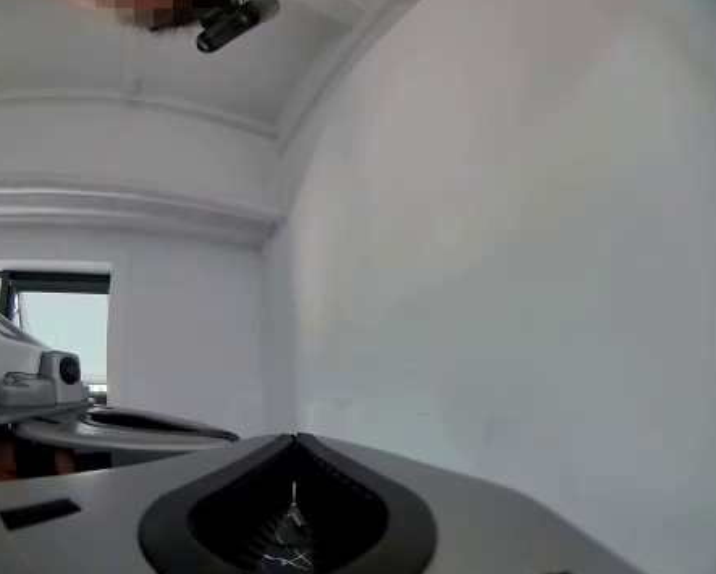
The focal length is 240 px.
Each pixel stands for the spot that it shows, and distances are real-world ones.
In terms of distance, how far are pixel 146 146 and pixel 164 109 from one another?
1.376 ft

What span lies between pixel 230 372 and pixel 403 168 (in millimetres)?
1547

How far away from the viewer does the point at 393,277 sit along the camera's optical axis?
0.832 metres

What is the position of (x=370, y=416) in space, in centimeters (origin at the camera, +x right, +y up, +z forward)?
(6.1, -46.3, 81.9)

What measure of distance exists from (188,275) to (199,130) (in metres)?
1.197

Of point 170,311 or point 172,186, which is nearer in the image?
point 172,186

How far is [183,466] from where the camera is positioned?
2.03 inches

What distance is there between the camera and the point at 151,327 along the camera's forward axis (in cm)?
115.7

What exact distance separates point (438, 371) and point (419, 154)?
67.3cm

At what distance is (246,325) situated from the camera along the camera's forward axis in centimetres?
160.1

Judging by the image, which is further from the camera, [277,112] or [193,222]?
[277,112]

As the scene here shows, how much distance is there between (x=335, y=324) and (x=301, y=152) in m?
1.121

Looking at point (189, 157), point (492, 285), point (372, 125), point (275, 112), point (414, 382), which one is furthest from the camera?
point (275, 112)

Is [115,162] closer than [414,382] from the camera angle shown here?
No

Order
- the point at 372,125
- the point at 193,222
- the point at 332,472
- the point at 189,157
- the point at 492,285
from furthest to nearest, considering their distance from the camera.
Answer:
1. the point at 189,157
2. the point at 193,222
3. the point at 372,125
4. the point at 492,285
5. the point at 332,472

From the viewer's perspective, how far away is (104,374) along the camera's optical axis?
104.8cm

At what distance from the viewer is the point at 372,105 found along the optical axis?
967mm

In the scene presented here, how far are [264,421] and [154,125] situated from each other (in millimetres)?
2398

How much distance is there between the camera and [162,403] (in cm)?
109.4

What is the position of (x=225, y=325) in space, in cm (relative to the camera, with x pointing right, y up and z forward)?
(-90.3, -25.5, 149.6)

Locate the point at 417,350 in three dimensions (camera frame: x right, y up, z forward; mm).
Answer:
(183, -185, 728)

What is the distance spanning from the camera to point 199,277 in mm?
1440

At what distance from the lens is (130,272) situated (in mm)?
1126
